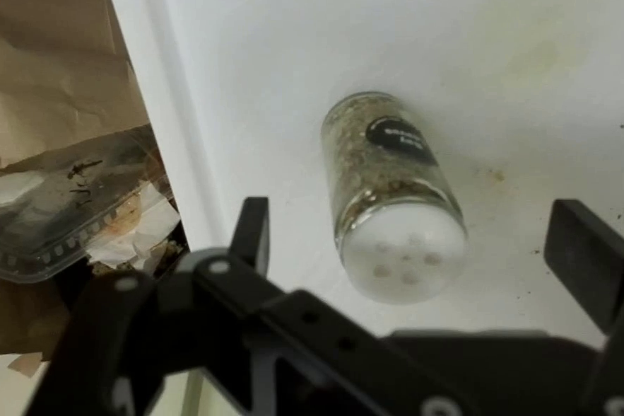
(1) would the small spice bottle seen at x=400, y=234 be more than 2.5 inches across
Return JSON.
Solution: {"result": false}
